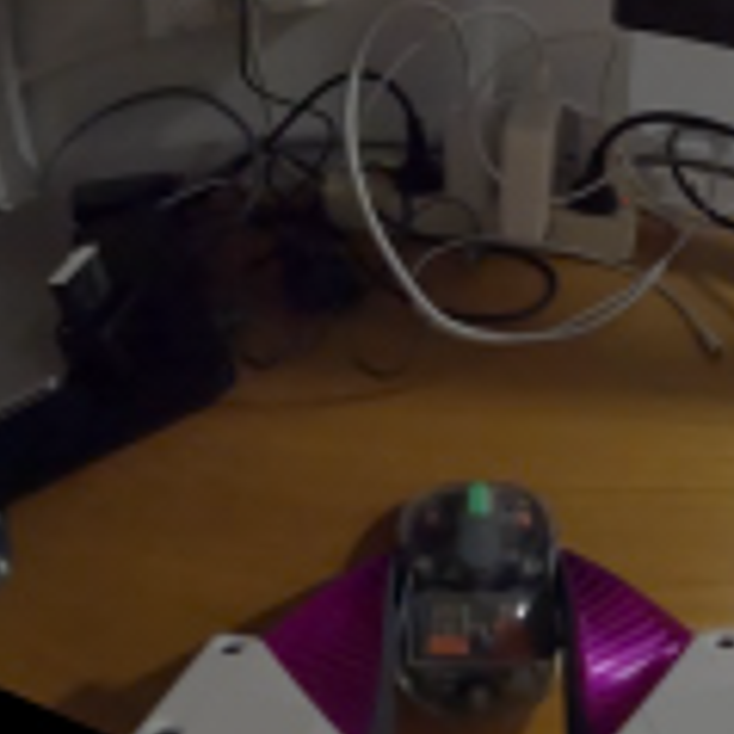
[INFO] measured depth of the wooden desk @ column 286, row 502 (mm): 240
[INFO] measured depth of the spot at column 434, row 459 (mm): 247
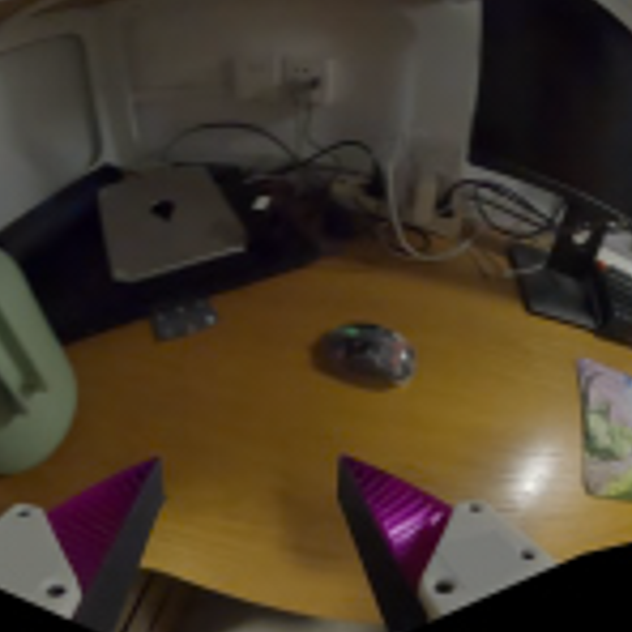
[INFO] measured depth of the wooden desk @ column 245, row 424 (mm): 342
[INFO] measured depth of the silver box @ column 177, row 219 (mm): 491
